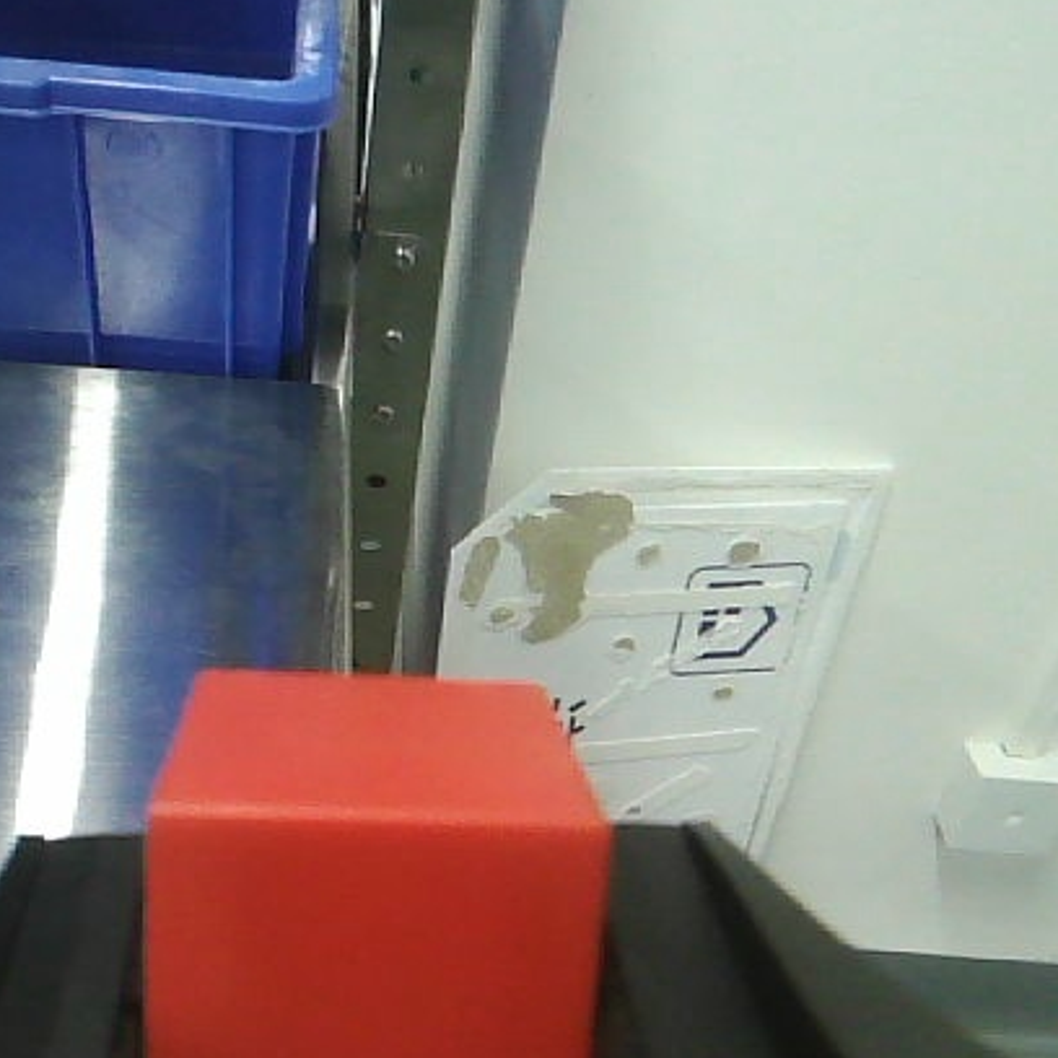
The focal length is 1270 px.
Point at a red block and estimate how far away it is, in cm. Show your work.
Position in the image: (379, 846)
Opposite edges: (145, 940), (596, 955)
Span in pixels = sqrt((596 - 145)**2 + (955 - 940)**2) = 451 px
True span ~ 3.2 cm
Depth = focal length * true span / span in pixels = 1270 * 3.2 / 451 = 9.0 cm
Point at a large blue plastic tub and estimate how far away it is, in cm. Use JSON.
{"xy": [68, 177], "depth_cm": 53.8}
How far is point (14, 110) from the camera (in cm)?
50.4
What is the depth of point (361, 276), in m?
0.70
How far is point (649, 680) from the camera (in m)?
0.97
